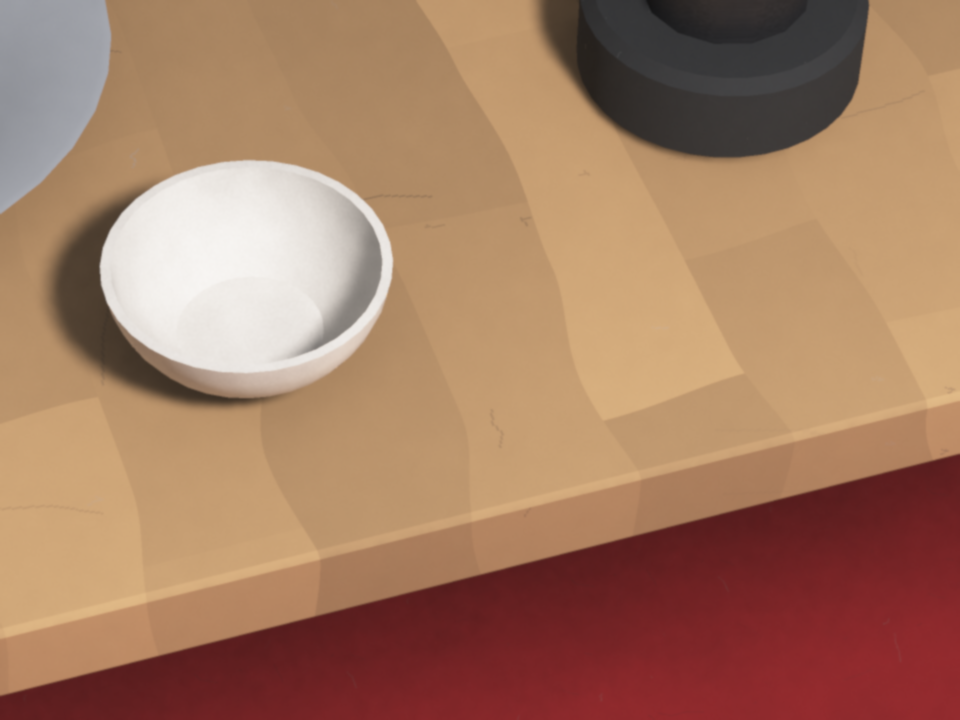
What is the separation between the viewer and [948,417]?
3.216ft

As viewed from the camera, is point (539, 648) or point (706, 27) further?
point (539, 648)

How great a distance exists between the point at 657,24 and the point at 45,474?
24.5 cm

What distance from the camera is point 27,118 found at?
102.9 cm

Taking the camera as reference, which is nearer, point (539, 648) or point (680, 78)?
point (680, 78)

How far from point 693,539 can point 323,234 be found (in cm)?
80.6

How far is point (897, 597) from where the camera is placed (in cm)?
174.2

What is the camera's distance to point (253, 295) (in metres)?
0.991

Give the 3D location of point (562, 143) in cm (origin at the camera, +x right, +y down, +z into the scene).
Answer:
(2.7, -7.0, 104.3)

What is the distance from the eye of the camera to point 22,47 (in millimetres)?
1054

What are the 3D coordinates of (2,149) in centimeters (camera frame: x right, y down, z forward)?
(-15.0, -6.6, 102.0)

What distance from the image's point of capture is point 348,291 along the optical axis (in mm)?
982

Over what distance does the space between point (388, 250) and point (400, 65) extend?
0.121 m

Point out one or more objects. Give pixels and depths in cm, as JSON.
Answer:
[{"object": "bowl", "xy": [246, 276], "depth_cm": 99.6}]

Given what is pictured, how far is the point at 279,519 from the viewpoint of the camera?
0.938m

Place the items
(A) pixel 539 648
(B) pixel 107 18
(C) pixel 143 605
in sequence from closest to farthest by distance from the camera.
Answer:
(C) pixel 143 605, (B) pixel 107 18, (A) pixel 539 648

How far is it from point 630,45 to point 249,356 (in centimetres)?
16.0

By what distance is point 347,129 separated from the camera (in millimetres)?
1045
